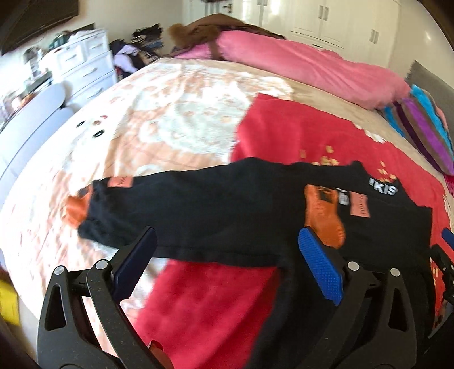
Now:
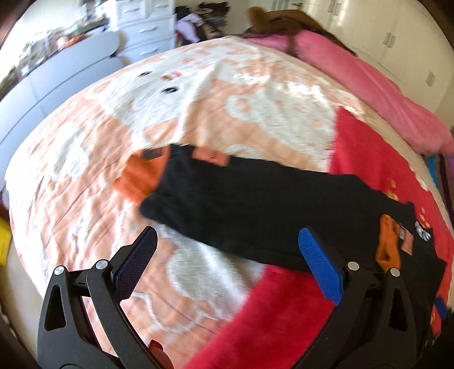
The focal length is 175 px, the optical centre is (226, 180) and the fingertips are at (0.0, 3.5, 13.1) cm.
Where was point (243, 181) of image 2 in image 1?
[141, 195]
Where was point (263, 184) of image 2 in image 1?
[157, 193]
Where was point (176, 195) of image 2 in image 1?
[97, 218]
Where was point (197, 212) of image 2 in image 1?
[109, 226]
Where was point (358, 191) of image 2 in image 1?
[260, 171]
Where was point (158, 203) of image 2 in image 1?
[86, 226]
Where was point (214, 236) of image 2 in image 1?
[121, 242]
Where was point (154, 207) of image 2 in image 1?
[84, 230]
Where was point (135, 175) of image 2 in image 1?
[73, 210]
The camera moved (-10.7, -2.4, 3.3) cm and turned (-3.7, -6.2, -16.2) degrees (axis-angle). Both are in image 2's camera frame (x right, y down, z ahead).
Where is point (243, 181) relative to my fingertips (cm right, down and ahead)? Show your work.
Match in image 1: (141, 195)
Lens distortion: too large to triangulate
Depth ≈ 19.3 cm
Right of the camera = (x - centre x) × depth / focal length = (243 - 226) × 19.3 / 175 = 1.9 cm
Down from the camera = (y - centre y) × depth / focal length = (181 - 180) × 19.3 / 175 = 0.1 cm
Offset = (right, down, depth) - fingertips = (1.9, 0.1, 19.3) - (0.0, 3.5, 13.1) = (1.9, -3.4, 6.2) cm
Between the fingers? no
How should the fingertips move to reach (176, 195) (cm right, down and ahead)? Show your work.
Match in image 1: (97, 218)
Lens distortion: too large to triangulate
Depth ≈ 16.7 cm
Right of the camera = (x - centre x) × depth / focal length = (176 - 226) × 16.7 / 175 = -4.8 cm
Down from the camera = (y - centre y) × depth / focal length = (195 - 180) × 16.7 / 175 = 1.4 cm
Offset = (right, down, depth) - fingertips = (-4.8, 1.4, 16.7) - (0.0, 3.5, 13.1) = (-4.8, -2.1, 3.6) cm
Between the fingers? no
